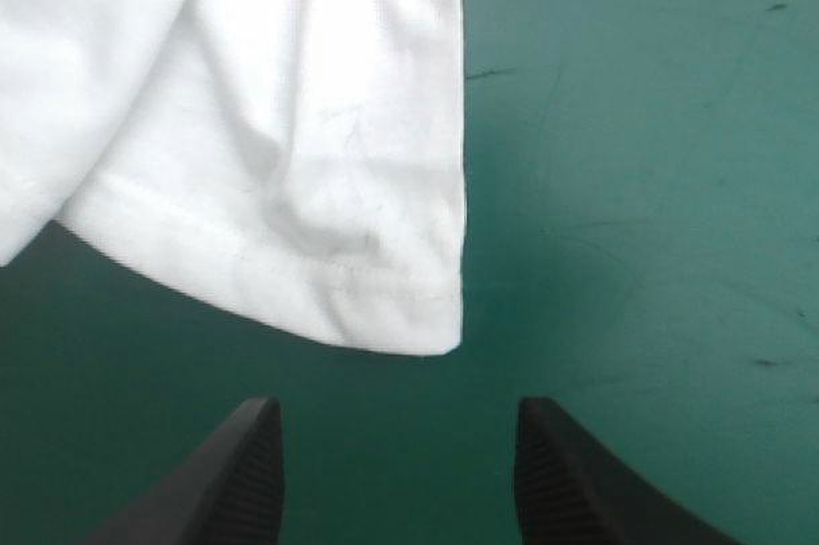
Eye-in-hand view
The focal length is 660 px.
Q: Where's the T-shirt located at (265,155) relative to you, gripper frame, all three ways (mm)?
A: 33 mm to the left, 40 mm up and 70 mm forward, gripper frame.
